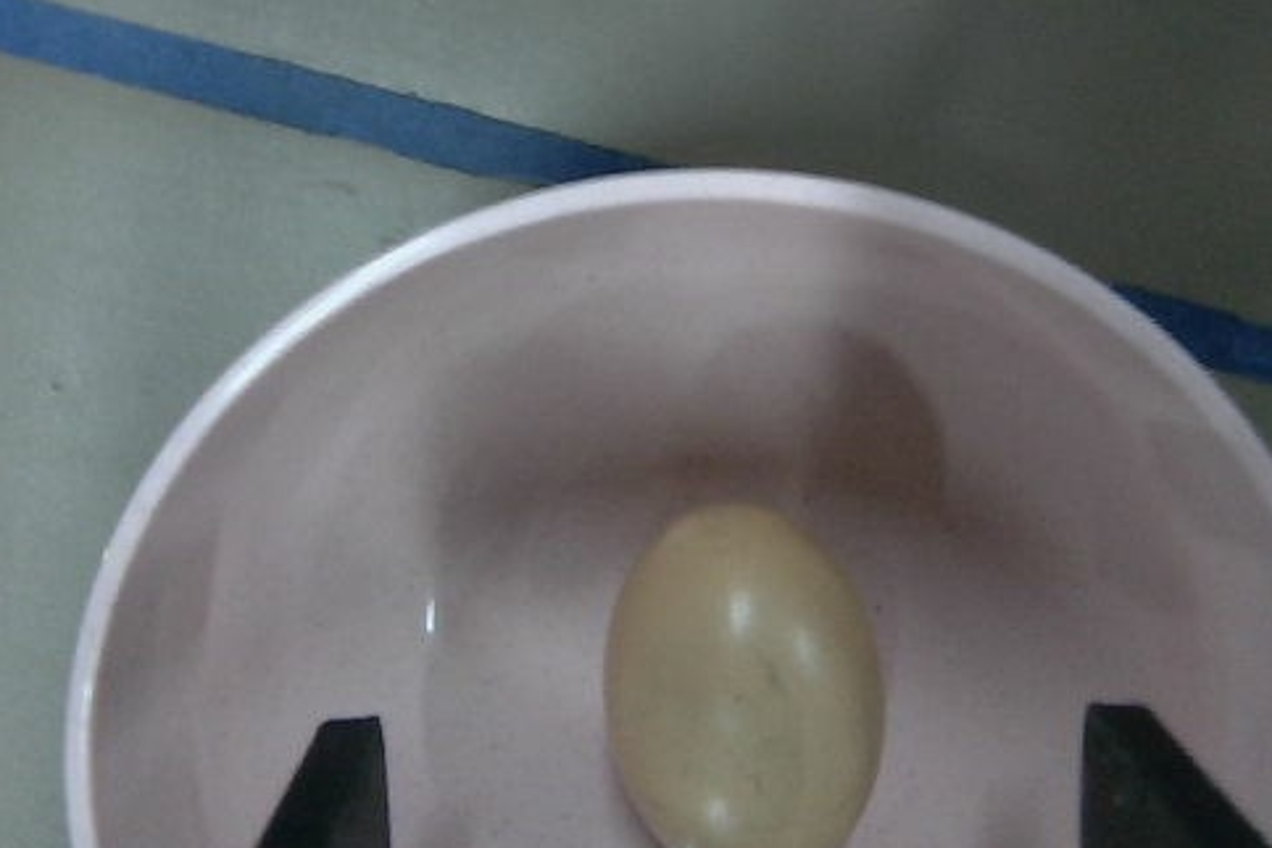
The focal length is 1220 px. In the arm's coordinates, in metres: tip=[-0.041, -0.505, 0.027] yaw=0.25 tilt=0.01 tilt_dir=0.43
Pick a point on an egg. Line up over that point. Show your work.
Egg: at (743, 696)
Where the gripper would land: (718, 705)
Offset right in the picture: about 0.003 m
Offset up in the picture: about 0.001 m
Picture right, in the arm's axes = (cos(yaw), sin(yaw)) = (cos(0.25), sin(0.25)) = (0.969, 0.247)
Picture up, in the arm's axes = (-sin(yaw), cos(yaw)) = (-0.247, 0.969)
Move = offset right * picture right + offset up * picture up = 0.003 * (0.969, 0.247) + 0.001 * (-0.247, 0.969) = (0.003, 0.002) m
Target = tip + move = (-0.041, -0.505) + (0.003, 0.002) = (-0.038, -0.503) m
Length of the move = sqrt(0.003^2 + 0.002^2) = 0.004 m
Lined up before the move (within 0.02 m)? 0.004 < 0.02, so yes
